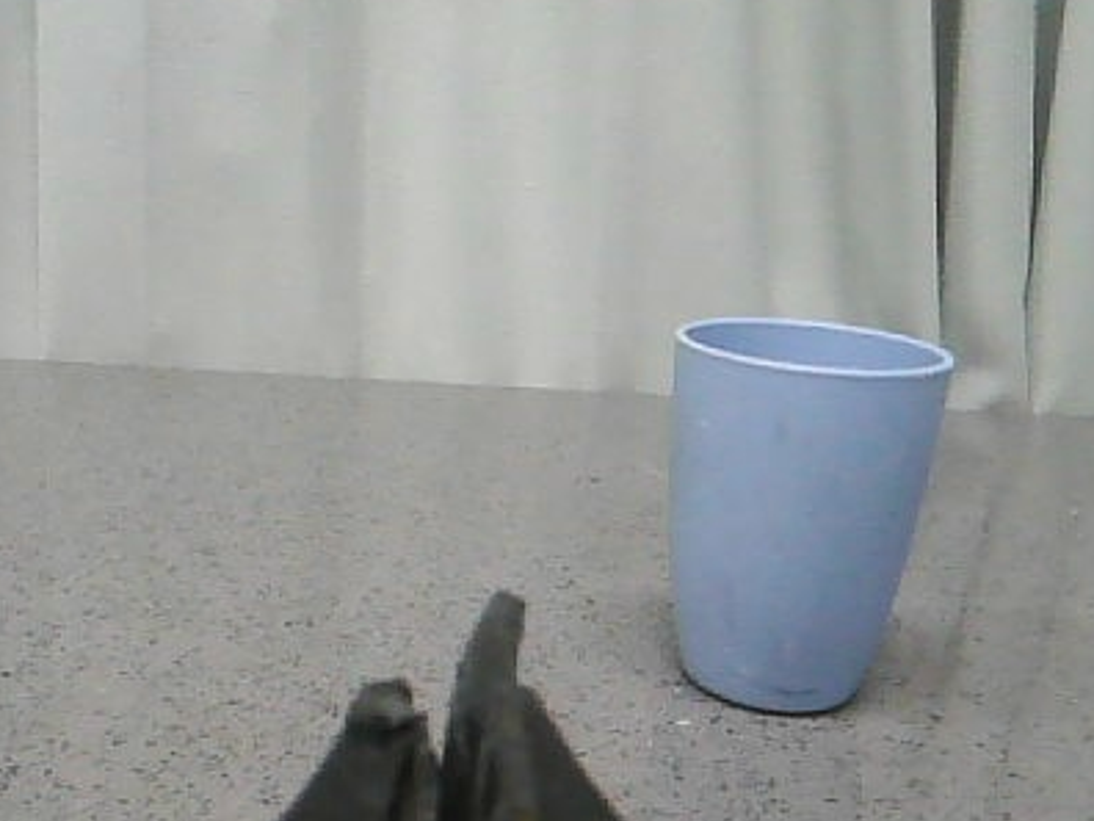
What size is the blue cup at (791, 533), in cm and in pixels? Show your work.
Physical span ~ 12.2 cm
Edges: (770, 707), (818, 323)
Span in the image = sqrt((818 - 770)**2 + (707 - 323)**2) = 387 px
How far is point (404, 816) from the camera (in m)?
0.10
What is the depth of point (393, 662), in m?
0.42
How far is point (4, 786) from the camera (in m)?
0.34
